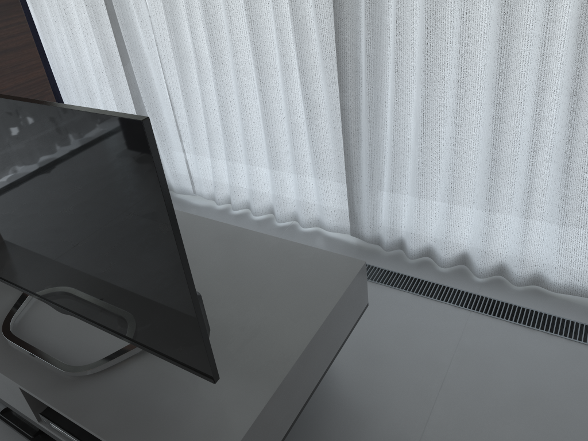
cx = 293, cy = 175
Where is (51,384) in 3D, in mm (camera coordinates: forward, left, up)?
(1407, 672, -581)

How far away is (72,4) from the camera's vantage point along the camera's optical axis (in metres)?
2.97

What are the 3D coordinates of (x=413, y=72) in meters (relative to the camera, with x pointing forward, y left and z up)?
(2.06, -0.49, 0.42)

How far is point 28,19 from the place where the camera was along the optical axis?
121 inches

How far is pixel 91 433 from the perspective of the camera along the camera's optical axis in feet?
4.18

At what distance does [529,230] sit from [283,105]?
1.24 m

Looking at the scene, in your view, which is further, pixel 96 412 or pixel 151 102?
pixel 151 102

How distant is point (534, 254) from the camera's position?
7.00ft

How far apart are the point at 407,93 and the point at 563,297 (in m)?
1.09

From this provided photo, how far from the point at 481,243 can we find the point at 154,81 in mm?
1951

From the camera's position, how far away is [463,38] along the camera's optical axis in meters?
1.84

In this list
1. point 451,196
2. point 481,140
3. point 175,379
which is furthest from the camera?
point 451,196

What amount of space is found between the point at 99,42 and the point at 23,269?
1.74 m

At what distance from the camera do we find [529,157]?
1.92 metres

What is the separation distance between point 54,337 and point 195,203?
5.38 ft

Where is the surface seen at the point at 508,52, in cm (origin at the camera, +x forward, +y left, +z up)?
(177, -75, 43)

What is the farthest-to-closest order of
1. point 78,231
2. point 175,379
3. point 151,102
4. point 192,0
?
point 151,102 > point 192,0 > point 175,379 > point 78,231

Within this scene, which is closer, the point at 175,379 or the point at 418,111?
the point at 175,379

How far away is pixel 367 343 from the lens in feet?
6.73

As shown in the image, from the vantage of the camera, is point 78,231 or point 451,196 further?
point 451,196

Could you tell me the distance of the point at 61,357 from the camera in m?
1.49

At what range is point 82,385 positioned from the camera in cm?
139

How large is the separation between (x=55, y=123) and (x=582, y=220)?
187cm
